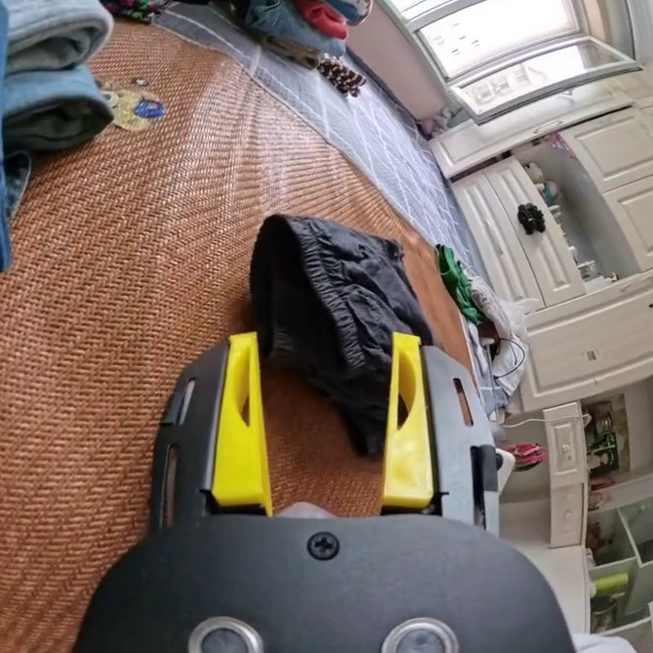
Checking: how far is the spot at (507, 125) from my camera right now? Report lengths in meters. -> 1.57
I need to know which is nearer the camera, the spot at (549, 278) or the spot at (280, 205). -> spot at (280, 205)
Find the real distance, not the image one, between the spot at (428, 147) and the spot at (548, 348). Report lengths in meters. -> 1.91
